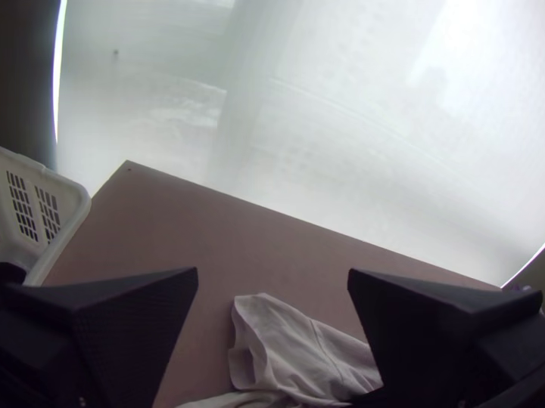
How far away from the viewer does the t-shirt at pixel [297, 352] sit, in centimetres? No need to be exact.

It's 30 centimetres away.

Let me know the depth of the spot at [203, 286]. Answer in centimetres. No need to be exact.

34 centimetres, roughly.

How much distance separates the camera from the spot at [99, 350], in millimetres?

44 millimetres or so.

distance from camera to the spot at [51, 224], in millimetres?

Around 400 millimetres.

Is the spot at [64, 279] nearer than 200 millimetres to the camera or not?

no

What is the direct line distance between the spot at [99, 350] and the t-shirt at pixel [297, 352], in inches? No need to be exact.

approx 12 inches

